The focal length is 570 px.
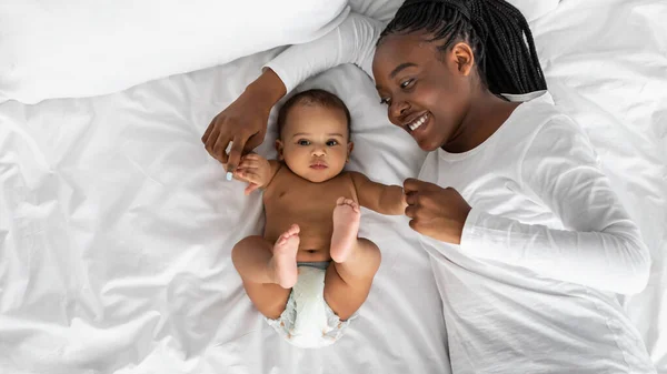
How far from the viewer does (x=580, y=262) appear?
0.90 meters

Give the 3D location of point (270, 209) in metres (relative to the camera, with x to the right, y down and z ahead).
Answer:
(-0.14, 0.05, 1.30)

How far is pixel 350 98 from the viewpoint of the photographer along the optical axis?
1.40 metres

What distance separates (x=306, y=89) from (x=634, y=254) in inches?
32.2

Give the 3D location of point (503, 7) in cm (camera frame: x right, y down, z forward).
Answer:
(38, -41, 128)

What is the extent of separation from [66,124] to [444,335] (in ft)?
3.20

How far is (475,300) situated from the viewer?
1.22 meters

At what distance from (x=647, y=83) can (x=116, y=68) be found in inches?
48.8

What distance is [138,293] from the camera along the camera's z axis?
1176mm

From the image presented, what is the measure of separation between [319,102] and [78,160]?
552 mm

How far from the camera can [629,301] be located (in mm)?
1277

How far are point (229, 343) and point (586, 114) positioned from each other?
98 cm

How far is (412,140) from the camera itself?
1.37 m

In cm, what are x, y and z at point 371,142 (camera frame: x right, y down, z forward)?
(9, -11, 138)

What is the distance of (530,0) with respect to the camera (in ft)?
4.43

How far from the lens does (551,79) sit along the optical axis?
4.62 ft

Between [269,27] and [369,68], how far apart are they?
285mm

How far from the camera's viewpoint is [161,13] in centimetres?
116
